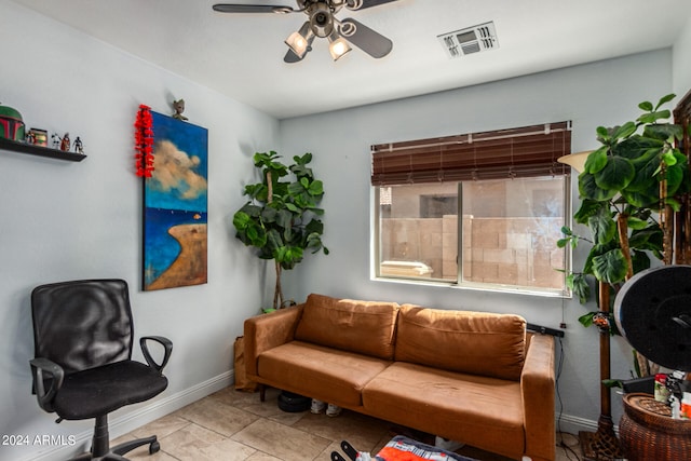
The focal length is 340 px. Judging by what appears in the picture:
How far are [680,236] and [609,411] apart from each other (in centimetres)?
112

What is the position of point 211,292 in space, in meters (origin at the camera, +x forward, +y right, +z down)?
(2.99, -1.19, 0.54)

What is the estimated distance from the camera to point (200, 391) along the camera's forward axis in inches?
113

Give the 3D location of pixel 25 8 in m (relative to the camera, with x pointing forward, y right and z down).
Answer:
(1.91, -1.81, -1.26)

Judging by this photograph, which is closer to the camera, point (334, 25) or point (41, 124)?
point (334, 25)

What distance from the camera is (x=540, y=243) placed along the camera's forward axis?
2.64m

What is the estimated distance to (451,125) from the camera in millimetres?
2871

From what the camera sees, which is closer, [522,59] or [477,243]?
[522,59]

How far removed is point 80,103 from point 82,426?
2.05 meters

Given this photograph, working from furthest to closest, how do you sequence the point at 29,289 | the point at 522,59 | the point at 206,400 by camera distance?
1. the point at 206,400
2. the point at 522,59
3. the point at 29,289

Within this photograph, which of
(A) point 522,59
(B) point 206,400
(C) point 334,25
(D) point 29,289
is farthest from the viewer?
(B) point 206,400

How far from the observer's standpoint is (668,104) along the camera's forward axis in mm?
2158

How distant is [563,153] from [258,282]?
115 inches

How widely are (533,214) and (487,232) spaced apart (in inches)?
14.6

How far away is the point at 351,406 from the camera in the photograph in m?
2.28

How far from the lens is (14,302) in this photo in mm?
1896

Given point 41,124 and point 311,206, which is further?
point 311,206

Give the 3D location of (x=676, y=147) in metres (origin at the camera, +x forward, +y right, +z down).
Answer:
(1.84, 1.80, -0.45)

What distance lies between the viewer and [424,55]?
232 centimetres

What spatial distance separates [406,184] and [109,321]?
2464 millimetres

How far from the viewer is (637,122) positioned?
1804mm

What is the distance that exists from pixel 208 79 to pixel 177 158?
2.29 feet

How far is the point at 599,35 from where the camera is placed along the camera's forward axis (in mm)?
2062
